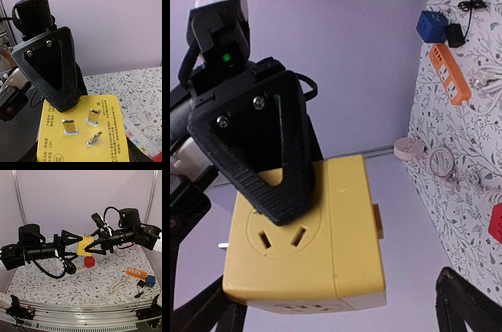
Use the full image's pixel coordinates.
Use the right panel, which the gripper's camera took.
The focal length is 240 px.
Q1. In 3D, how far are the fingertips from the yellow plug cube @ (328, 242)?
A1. Roughly 3 cm.

